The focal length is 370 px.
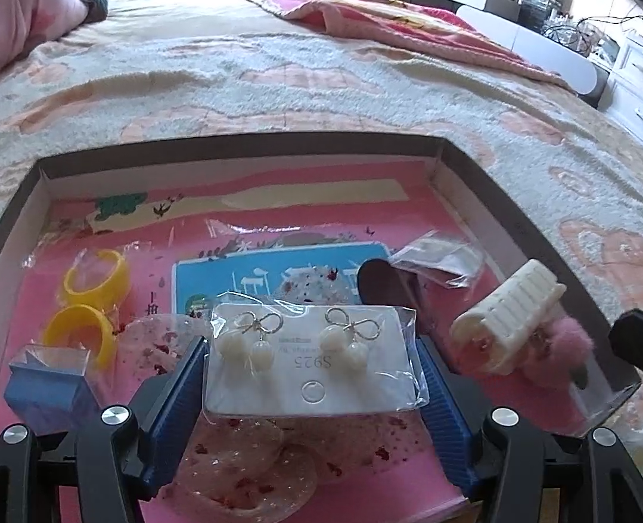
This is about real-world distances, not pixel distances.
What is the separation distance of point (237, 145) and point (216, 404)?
17.9 cm

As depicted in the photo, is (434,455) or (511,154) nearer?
(434,455)

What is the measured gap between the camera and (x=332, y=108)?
0.362 m

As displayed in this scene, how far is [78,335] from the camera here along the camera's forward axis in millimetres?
132

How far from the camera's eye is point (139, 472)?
6.0 cm

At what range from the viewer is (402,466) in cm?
12.6

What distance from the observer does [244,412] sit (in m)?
0.095

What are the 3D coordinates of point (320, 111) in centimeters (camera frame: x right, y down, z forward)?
(0.0, -15.4, 35.5)

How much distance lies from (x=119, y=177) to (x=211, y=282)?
0.108m

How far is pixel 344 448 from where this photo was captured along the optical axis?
4.43 inches

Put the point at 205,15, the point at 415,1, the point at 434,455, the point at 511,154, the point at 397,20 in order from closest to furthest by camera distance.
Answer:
the point at 434,455
the point at 511,154
the point at 205,15
the point at 397,20
the point at 415,1

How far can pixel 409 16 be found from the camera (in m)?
0.923

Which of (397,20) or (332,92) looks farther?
(397,20)

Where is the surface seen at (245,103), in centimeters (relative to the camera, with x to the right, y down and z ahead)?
(-7.7, -16.2, 34.7)

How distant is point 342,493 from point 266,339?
68 millimetres

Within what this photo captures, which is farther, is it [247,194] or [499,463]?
[247,194]

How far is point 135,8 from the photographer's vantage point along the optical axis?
2.761 ft

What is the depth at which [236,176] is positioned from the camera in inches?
9.36

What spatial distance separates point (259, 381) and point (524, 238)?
18.3cm

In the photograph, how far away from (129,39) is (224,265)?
2.097ft

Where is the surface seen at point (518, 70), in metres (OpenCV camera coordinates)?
(0.490, -0.467, 0.723)

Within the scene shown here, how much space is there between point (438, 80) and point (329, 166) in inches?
14.88

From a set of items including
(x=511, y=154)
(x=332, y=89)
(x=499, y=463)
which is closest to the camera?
(x=499, y=463)
